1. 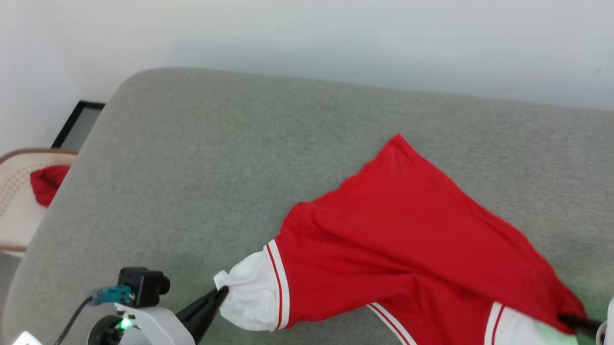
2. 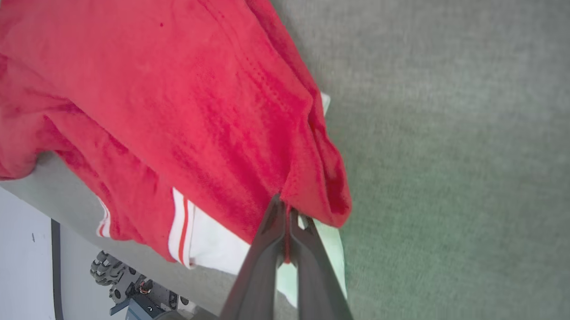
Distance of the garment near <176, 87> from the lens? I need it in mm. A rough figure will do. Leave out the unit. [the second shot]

137

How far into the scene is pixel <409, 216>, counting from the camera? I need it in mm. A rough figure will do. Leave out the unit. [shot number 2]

104

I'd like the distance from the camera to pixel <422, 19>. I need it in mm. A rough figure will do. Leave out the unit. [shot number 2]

95

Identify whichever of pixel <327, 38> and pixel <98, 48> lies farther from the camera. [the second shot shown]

pixel <98, 48>

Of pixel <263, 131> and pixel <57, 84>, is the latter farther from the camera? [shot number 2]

Yes

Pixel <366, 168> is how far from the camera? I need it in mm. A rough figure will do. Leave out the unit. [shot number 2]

108

